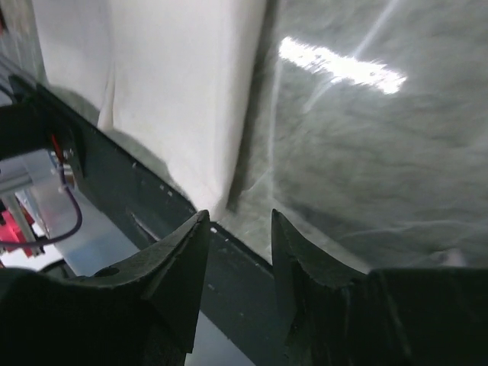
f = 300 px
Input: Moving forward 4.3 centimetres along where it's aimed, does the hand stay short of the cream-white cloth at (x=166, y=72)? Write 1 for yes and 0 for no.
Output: 1
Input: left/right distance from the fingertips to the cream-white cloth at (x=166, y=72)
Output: 48 millimetres left
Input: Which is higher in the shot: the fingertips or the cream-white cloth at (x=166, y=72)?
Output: the cream-white cloth at (x=166, y=72)
